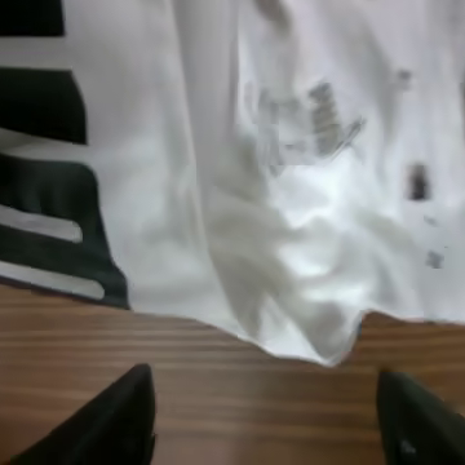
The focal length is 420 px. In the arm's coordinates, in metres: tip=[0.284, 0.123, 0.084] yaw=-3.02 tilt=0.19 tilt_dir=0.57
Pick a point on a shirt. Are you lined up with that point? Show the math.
Shirt: at (255, 194)
Where the gripper would land: (311, 222)
Error right in the image ≈ -0.023 m
Error up in the image ≈ 0.011 m
Image right, in the arm's axes = (cos(yaw), sin(yaw)) = (cos(-3.02), sin(-3.02)) = (-0.993, -0.121)
Image up, in the arm's axes = (-sin(yaw), cos(yaw)) = (0.121, -0.993)
Move = error right × image right + error up × image up = -0.023 × (-0.993, -0.121) + 0.011 × (0.121, -0.993) = (0.024, -0.008) m
New position = tip + move = (0.284, 0.123) + (0.024, -0.008) = (0.308, 0.115) m
Length of the move = √(0.024² + (-0.008)²) = 0.025 m
Lined up (within 0.02 m)? 0.025 ≥ 0.02, so no
